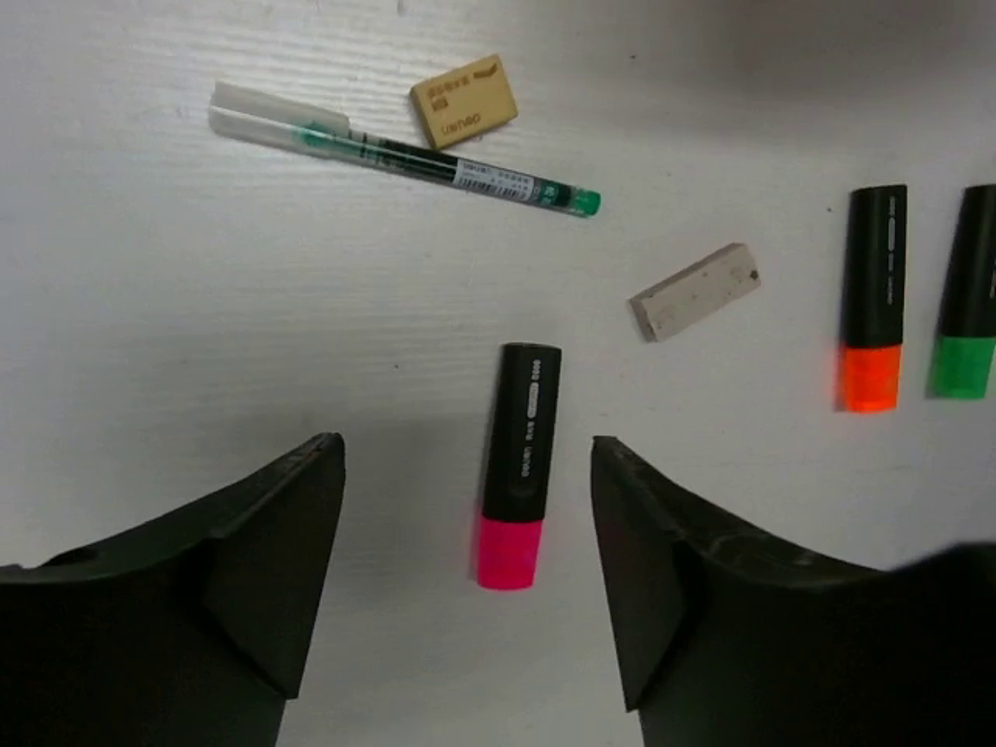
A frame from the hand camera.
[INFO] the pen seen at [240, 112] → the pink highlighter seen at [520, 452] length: 16 cm.
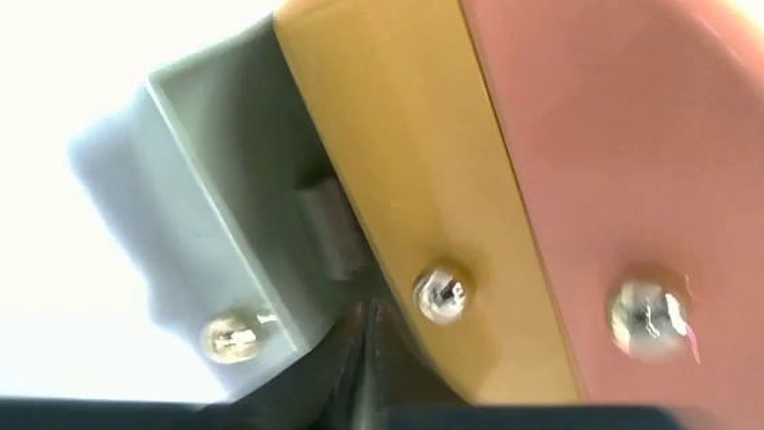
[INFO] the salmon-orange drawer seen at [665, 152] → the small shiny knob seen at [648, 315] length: 5 cm.
